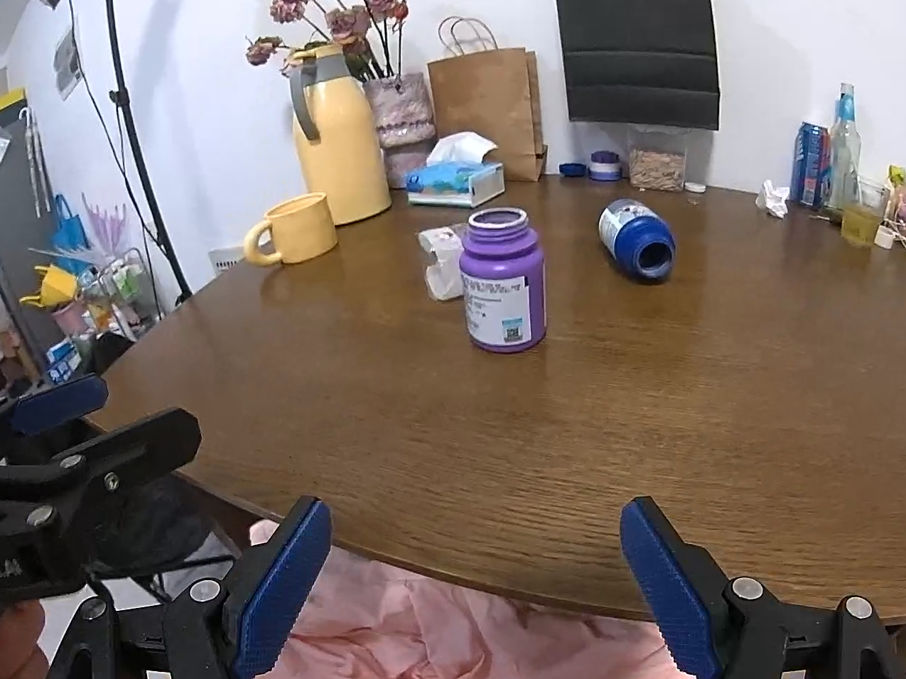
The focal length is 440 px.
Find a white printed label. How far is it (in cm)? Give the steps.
Pixel: (496, 302)
Endpoints: (465, 310), (529, 307)
Apparent size = sqrt((529 - 465)^2 + (310 - 307)^2) = 64 px
Actual size ≈ 4.7 cm
Depth = focal length * actual size / apparent size = 440 * 4.7 / 64 = 32.3 cm
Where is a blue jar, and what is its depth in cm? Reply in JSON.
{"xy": [638, 238], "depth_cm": 36.8}
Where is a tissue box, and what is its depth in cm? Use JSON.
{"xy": [440, 183], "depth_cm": 63.6}
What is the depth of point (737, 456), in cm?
22.8
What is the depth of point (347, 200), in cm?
63.9
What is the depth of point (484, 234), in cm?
28.5
